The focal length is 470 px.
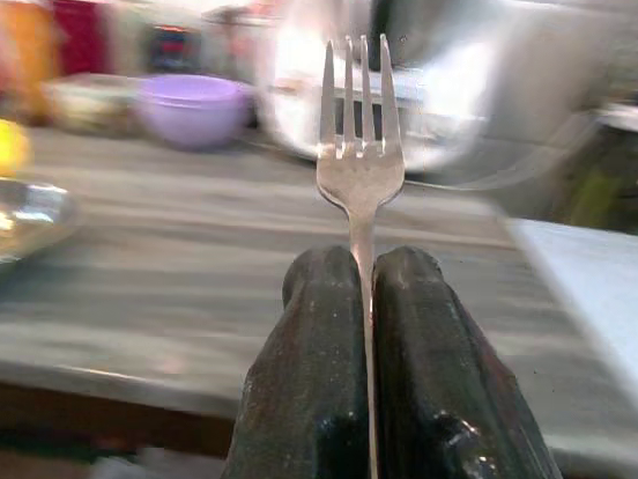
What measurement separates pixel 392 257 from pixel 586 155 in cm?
82.6

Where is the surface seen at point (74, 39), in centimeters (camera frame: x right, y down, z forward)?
(-41.0, -33.5, 78.0)

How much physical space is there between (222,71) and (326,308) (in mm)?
804

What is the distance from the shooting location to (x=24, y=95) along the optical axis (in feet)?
2.005

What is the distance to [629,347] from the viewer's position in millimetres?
320

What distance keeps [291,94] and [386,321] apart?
1.867 ft

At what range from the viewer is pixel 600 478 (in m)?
0.235

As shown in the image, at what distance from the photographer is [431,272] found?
0.084 m

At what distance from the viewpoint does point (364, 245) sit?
0.109 metres

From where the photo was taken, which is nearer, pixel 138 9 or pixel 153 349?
pixel 153 349

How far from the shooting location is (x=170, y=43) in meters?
0.770

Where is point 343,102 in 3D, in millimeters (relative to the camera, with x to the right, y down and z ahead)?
(8, -42, 143)

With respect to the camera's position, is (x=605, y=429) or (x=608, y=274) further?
(x=608, y=274)

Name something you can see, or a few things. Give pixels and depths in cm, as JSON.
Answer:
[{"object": "fork", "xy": [360, 178], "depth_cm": 12.4}]

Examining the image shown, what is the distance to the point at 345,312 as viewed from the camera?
0.072 m

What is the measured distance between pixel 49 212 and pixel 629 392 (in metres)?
0.391

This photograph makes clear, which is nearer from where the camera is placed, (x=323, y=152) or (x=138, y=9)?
(x=323, y=152)

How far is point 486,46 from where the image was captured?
1.983 feet
